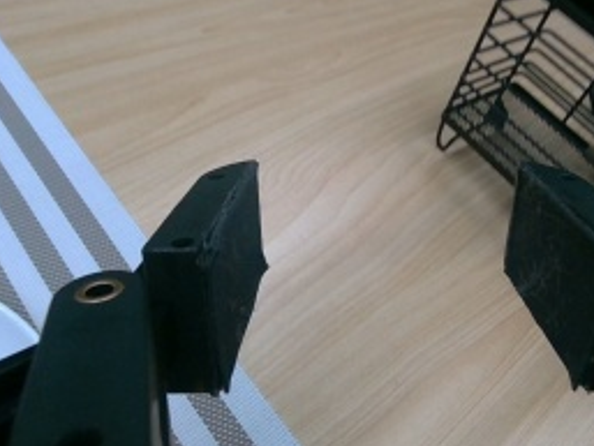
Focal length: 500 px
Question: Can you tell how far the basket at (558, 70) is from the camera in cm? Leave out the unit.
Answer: 43.2

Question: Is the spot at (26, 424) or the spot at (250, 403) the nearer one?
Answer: spot at (26, 424)

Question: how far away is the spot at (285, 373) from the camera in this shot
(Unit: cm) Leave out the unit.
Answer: 22.9

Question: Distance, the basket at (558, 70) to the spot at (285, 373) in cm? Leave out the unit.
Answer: 37.9

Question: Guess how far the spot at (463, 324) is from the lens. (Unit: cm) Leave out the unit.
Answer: 25.6

